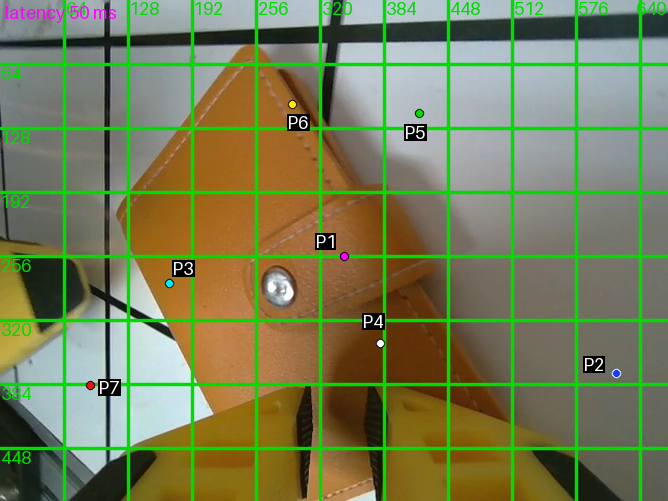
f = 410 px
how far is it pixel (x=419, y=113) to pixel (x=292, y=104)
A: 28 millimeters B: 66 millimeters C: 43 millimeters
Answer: A
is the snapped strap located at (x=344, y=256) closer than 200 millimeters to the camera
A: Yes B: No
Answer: A
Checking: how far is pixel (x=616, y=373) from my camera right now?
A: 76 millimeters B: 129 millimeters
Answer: A
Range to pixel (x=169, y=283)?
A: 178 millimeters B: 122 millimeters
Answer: B
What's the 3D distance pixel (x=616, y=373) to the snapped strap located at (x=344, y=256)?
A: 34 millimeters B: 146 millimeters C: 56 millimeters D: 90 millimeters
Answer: C
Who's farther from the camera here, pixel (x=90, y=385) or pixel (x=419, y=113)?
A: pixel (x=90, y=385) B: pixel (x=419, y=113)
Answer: A
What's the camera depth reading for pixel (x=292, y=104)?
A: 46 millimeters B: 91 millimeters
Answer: B
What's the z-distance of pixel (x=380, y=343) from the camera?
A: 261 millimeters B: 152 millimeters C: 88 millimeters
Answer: C
